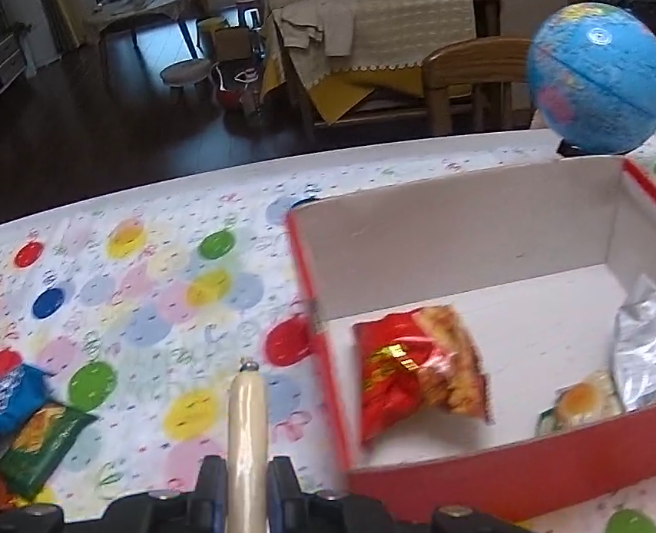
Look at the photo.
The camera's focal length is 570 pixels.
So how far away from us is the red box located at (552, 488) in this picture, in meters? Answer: approx. 0.287 m
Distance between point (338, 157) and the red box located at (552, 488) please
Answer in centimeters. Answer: approx. 47.7 cm
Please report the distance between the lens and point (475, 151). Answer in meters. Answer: approx. 0.659 m
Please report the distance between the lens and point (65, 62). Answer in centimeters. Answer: approx. 415.2 cm
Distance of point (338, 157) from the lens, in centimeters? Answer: approx. 67.7 cm
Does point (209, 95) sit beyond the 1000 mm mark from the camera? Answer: yes
